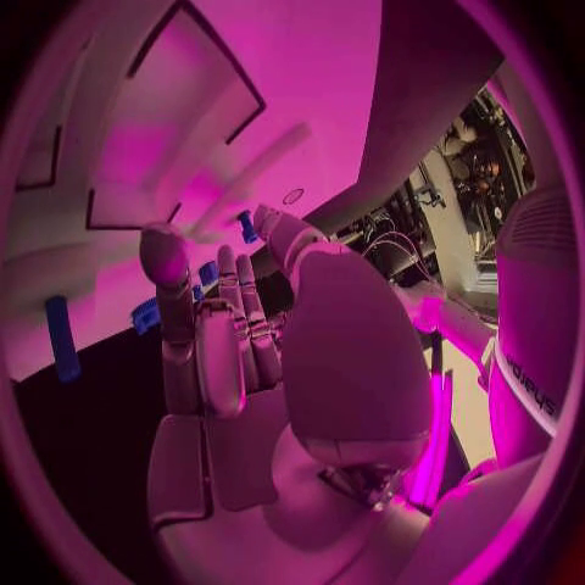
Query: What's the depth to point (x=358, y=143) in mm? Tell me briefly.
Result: Approximately 119 mm.
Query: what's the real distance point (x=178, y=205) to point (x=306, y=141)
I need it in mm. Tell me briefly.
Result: Somewhere around 82 mm.
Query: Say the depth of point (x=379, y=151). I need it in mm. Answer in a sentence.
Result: It's roughly 155 mm from the lens.
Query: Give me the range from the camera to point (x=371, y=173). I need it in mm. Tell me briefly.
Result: Roughly 211 mm from the viewpoint.
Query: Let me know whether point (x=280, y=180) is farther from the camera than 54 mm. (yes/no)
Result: yes
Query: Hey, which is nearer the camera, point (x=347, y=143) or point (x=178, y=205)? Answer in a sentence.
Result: The nearer one is point (x=178, y=205).
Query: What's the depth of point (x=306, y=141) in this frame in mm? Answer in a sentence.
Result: I'd estimate 90 mm.
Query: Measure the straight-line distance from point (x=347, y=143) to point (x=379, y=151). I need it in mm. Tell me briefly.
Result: About 82 mm.
